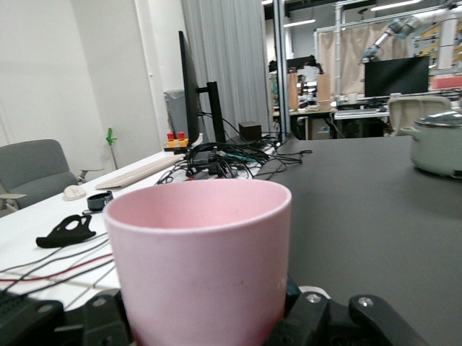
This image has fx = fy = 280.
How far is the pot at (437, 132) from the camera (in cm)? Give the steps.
True span ≈ 15.4 cm
Edges: (431, 115), (431, 171)
Span in pixels = 171 - 115 = 56 px
Distance from the camera = focal length × true span / span in pixels = 280 × 15.4 / 56 = 77.0 cm
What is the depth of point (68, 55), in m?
2.280
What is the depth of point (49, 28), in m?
2.131
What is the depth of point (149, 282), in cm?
8.2
